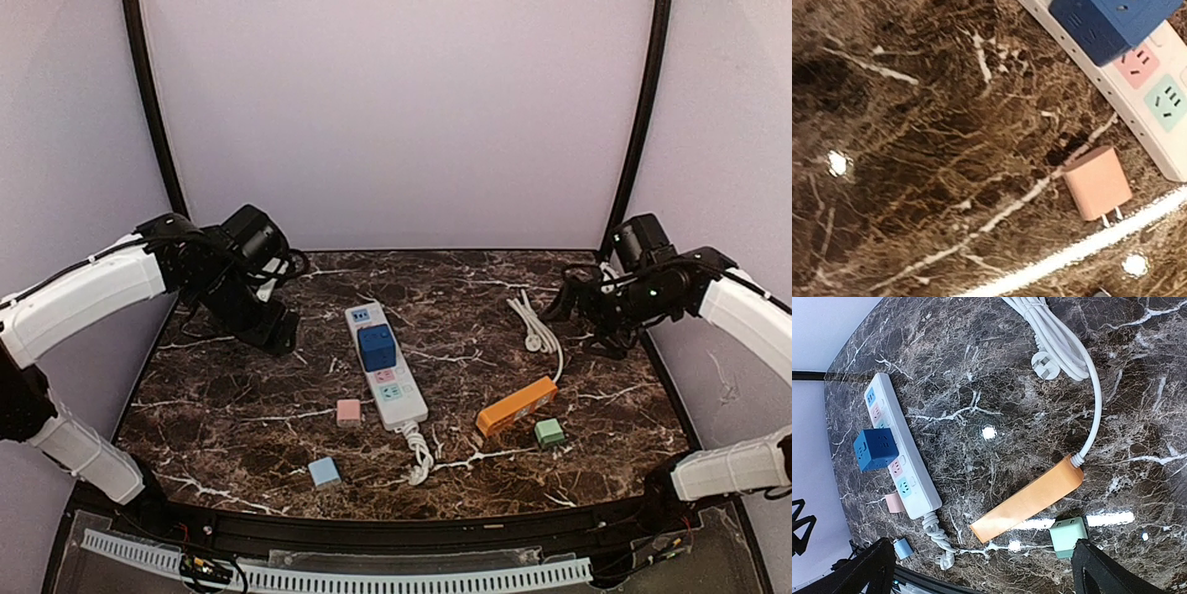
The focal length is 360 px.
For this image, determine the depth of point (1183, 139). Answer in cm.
roughly 26.0 cm
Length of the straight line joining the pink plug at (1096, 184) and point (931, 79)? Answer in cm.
roughly 14.7 cm
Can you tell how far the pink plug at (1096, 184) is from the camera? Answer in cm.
roughly 26.0 cm
